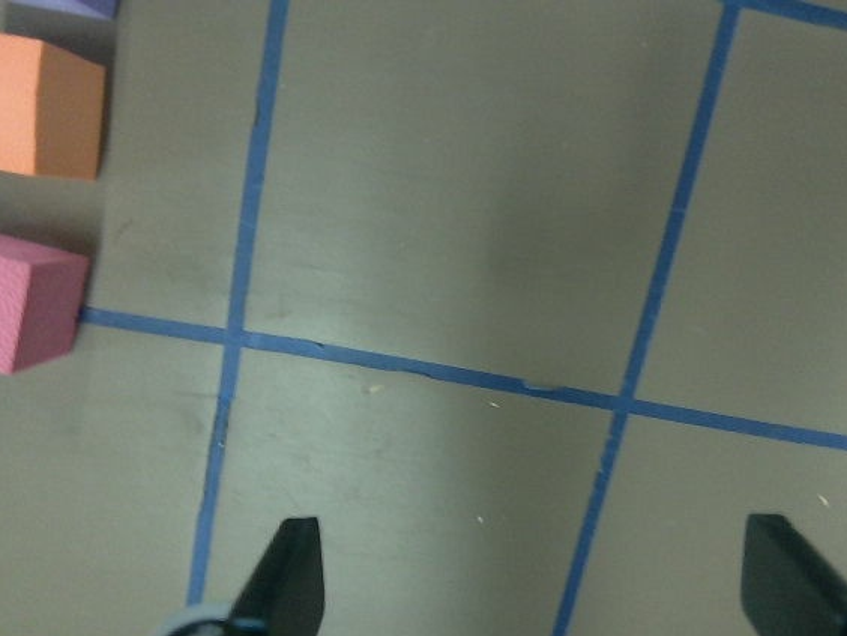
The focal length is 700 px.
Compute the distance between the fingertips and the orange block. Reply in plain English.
Approximately 32.5 cm.

